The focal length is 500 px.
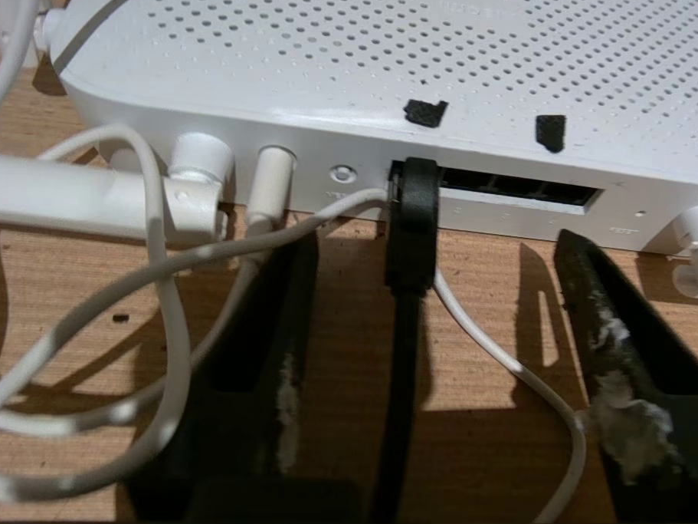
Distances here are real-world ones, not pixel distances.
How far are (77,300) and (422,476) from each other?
0.290 ft

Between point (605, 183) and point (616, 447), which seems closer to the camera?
point (616, 447)

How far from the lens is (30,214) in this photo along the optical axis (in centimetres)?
10.6

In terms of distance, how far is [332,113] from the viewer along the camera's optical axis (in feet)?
0.36

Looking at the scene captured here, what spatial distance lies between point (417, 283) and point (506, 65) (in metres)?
0.06

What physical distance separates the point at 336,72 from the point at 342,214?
3.6cm

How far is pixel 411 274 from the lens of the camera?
0.11 metres

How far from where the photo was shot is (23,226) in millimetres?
129

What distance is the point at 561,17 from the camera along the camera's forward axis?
5.28 inches

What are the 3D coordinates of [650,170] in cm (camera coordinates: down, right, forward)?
(-2.2, 7.2, 11.2)

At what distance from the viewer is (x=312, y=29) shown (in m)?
0.12

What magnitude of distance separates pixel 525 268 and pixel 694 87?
6.7 cm

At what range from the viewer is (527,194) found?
0.12 meters

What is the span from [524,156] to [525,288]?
0.04 metres

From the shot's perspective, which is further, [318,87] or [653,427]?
[318,87]

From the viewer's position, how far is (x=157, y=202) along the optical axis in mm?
103

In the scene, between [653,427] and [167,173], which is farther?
[167,173]

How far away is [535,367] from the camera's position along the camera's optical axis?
121mm

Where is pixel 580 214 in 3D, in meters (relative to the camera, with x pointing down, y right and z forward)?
(-0.013, 0.061, 0.126)

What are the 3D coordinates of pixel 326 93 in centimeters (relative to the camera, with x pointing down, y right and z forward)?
(-3.8, -0.5, 11.3)

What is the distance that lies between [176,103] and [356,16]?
1.99 inches
